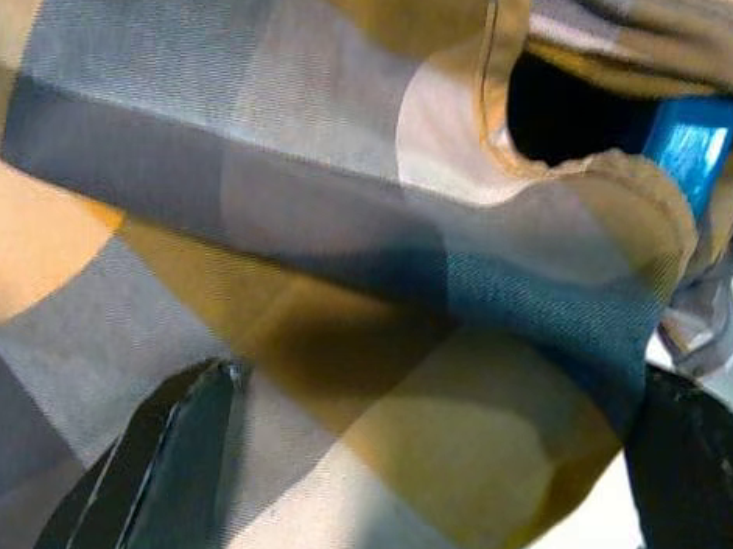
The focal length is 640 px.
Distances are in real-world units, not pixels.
The straight-line distance between point (641, 397) and point (508, 479) is 2.8 centimetres.
Judging by eye, point (508, 479) is 11.0 centimetres from the camera.
Measured from the camera, point (77, 294) is 12.2 centimetres away.
Point (547, 381) lies at roughly 11.1 centimetres from the camera.
Going straight from point (547, 381) to point (120, 515) covers 7.2 centimetres.
